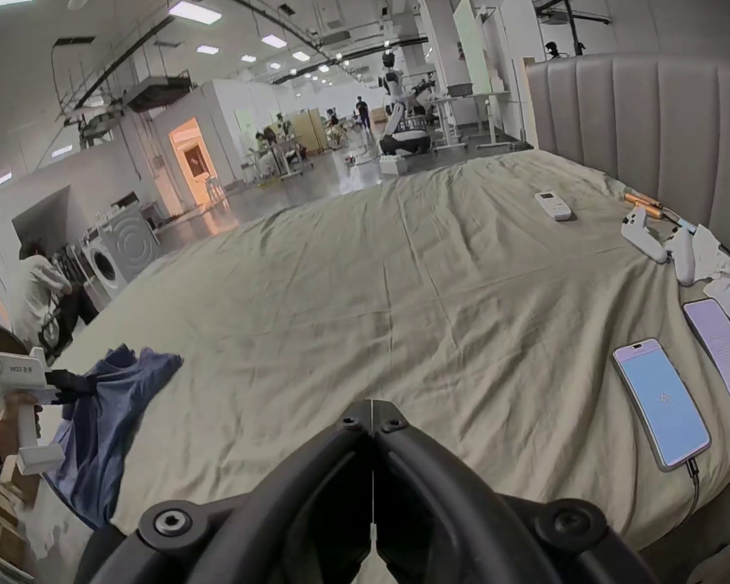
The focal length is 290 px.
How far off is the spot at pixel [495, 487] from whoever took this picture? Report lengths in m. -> 0.193
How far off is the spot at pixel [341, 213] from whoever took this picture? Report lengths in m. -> 0.862
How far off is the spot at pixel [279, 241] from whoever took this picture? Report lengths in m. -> 0.818
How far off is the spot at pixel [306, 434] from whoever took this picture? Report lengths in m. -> 0.292
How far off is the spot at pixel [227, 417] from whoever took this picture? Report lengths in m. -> 0.334
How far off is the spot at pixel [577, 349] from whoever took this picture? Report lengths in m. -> 0.265
